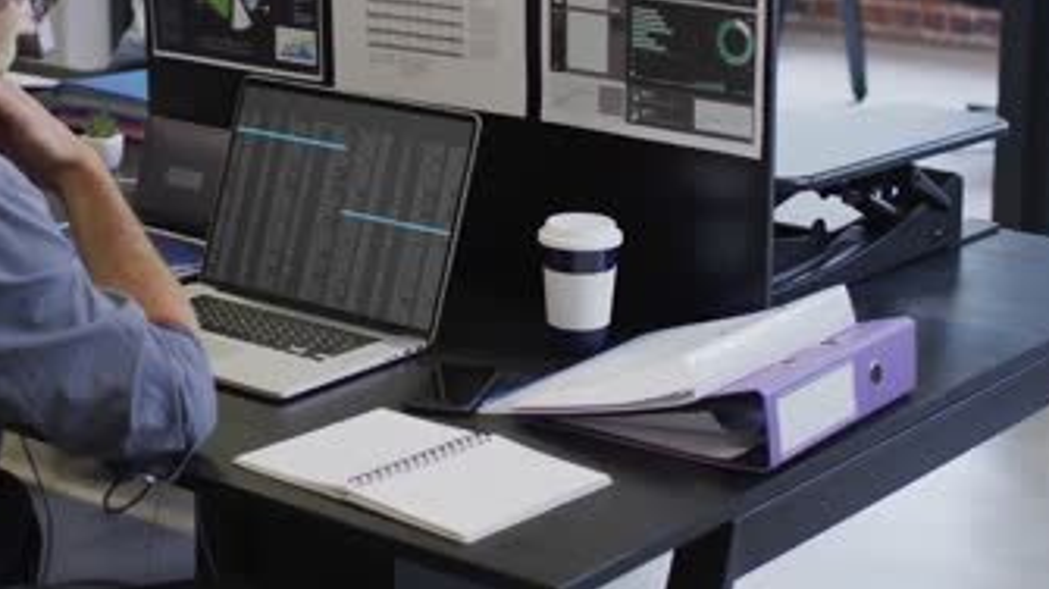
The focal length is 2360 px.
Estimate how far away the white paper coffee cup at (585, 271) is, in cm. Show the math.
Opposite edges: (588, 212), (568, 340)
Real size ~ 13.0 cm
Size in the image = sqrt((588 - 568)**2 + (340 - 212)**2) = 130 px
Distance = focal length * real size / size in the image = 2360 * 13.0 / 130 = 236.0 cm
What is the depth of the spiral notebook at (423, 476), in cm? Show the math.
Opposite edges: (235, 459), (611, 483)
Real size ~ 32.8 cm
Size in the image = sqrt((611 - 235)**2 + (483 - 459)**2) = 377 px
Distance = focal length * real size / size in the image = 2360 * 32.8 / 377 = 205.3 cm
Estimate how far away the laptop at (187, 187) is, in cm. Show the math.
Opposite edges: (207, 125), (177, 275)
Real size ~ 18.7 cm
Size in the image = sqrt((207 - 177)**2 + (275 - 125)**2) = 153 px
Distance = focal length * real size / size in the image = 2360 * 18.7 / 153 = 288.4 cm
